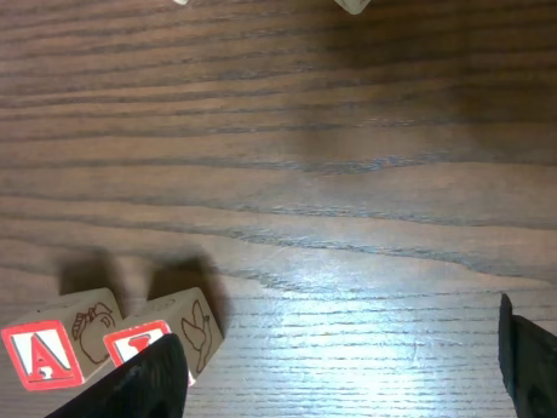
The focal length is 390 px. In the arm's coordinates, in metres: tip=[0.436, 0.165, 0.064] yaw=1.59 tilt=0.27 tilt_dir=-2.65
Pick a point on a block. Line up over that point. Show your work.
Block: pixel (52, 339)
Where the gripper would land: (355, 268)
Gap right in the picture ≈ -0.119 m
Gap up in the picture ≈ -0.026 m
Picture right, in the arm's axes = (cos(yaw), sin(yaw)) = (cos(1.59), sin(1.59)) = (-0.019, 1.000)
Picture up, in the arm's axes = (-sin(yaw), cos(yaw)) = (-1.000, -0.019)
Move = gap right × picture right + gap up × picture up = -0.119 × (-0.019, 1.000) + (-0.026) × (-1.000, -0.019) = (0.028, -0.119) m
New position = tip + move = (0.436, 0.165) + (0.028, -0.119) = (0.464, 0.046) m
Distance to move = √(0.028² + (-0.119)²) = 0.122 m
Already lined up (within 0.02 m)? 0.122 ≥ 0.02, so no
